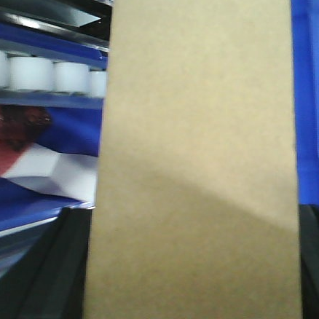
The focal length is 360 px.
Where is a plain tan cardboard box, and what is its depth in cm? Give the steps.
Pixel: (196, 152)
Edge pixels: (101, 144), (295, 144)
Span in the image = 295 − 101 = 194 px
Physical span ≈ 5.0 cm
Distance = focal length × physical span / span in the image = 360 × 5.0 / 194 = 9.3 cm
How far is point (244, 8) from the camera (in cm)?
9.8
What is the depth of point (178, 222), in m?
0.089
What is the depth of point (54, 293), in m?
0.073
